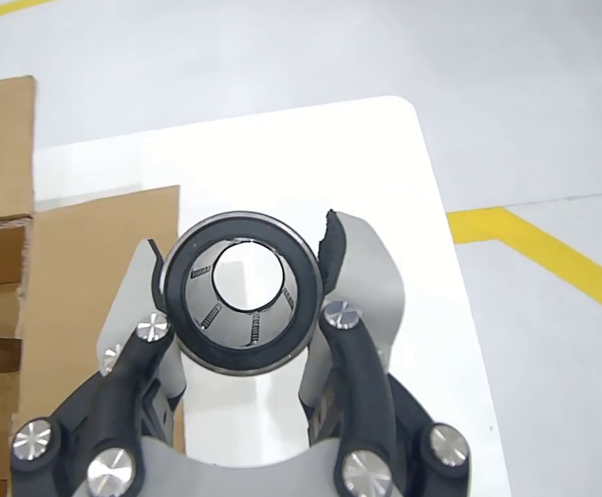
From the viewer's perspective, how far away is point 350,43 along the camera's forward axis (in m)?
1.263

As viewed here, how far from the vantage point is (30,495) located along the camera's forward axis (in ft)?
0.182

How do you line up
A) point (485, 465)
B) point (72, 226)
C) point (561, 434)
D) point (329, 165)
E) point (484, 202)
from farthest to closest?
point (484, 202), point (561, 434), point (329, 165), point (485, 465), point (72, 226)

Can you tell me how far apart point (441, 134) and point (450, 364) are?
3.152 ft

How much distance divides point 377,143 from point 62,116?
1.335 m

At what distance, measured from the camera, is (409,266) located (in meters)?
0.386

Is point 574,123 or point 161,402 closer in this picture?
point 161,402

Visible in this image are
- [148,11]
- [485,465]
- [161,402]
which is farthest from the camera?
[148,11]

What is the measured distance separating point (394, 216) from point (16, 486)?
391 millimetres

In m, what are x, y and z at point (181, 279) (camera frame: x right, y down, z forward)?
(-0.036, 0.010, 0.099)

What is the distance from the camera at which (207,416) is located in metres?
0.341

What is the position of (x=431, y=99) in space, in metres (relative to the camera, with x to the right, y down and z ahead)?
(0.441, -0.501, 1.174)

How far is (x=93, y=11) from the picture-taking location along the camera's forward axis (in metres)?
1.373

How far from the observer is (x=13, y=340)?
1.094 feet

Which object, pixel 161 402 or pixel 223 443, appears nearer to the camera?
pixel 161 402

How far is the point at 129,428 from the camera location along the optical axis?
62 mm

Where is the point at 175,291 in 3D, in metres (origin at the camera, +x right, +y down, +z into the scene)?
(-0.038, 0.013, 0.098)

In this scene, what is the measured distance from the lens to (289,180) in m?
0.418

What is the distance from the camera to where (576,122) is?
1137mm

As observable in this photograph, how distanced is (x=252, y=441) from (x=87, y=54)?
1.639 metres

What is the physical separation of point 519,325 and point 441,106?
723 millimetres

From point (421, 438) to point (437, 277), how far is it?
0.332 meters

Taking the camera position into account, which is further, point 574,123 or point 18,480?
point 574,123
